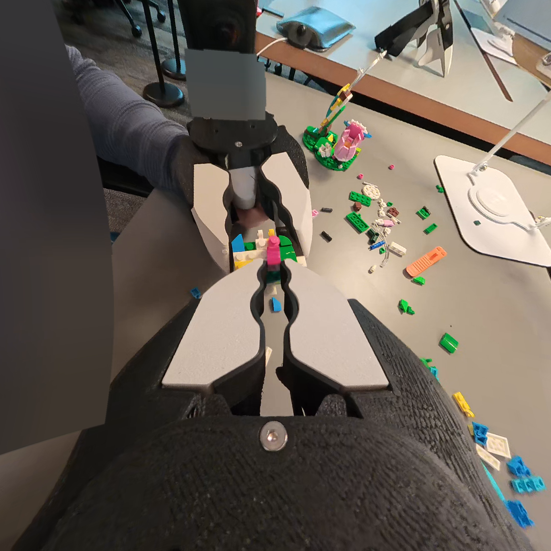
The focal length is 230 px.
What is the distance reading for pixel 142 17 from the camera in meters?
1.917

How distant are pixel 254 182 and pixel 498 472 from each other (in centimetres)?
34.9

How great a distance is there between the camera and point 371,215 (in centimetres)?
34.0

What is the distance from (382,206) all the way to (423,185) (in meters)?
0.118

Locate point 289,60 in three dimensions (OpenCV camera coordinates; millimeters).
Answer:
(28, -416, 448)

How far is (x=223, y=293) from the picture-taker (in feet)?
0.314

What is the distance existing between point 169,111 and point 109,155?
1573 millimetres

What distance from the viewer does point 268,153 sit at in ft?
0.645

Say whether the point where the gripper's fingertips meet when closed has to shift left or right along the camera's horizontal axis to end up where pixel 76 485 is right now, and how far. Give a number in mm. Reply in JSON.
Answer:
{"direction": "left", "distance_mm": 39}

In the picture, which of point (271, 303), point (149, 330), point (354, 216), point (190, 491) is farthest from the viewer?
point (354, 216)

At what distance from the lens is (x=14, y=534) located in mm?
144

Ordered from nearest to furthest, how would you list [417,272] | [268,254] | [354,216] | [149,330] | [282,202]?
[268,254]
[282,202]
[149,330]
[417,272]
[354,216]

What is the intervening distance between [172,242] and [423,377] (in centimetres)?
25.6

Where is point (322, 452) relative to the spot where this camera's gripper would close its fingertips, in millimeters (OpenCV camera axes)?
(9, 46, -96)

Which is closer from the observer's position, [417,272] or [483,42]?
[417,272]

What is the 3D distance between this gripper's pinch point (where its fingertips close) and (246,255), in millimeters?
22

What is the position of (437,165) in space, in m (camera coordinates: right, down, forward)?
(0.300, -0.205, 0.429)

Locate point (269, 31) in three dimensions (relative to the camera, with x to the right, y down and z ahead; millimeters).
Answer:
(-11, -464, 440)

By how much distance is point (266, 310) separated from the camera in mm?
243

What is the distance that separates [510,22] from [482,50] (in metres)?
0.591

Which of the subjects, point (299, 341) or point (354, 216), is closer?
point (299, 341)

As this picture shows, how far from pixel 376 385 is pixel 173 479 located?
51mm

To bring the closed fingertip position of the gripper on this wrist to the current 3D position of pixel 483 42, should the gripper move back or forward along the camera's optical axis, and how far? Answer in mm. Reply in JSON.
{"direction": "forward", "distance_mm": 580}

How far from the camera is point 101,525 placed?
0.038 meters

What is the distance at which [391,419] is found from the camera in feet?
0.183

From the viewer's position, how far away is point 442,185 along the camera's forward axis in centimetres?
40.9

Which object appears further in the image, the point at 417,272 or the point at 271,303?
the point at 417,272
